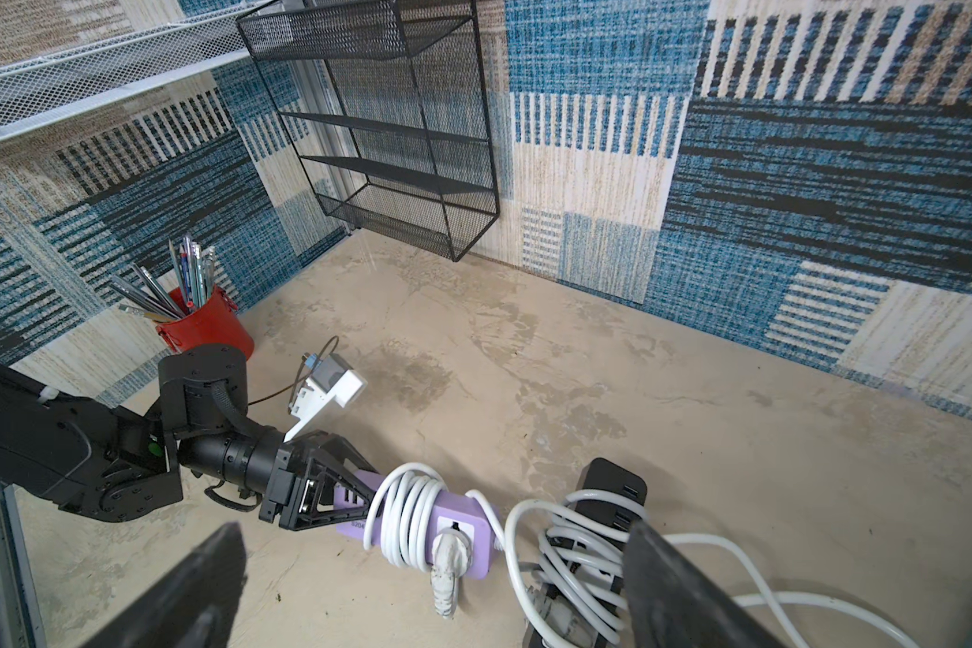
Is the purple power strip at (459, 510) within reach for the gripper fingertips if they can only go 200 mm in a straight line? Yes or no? No.
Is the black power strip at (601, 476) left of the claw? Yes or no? No.
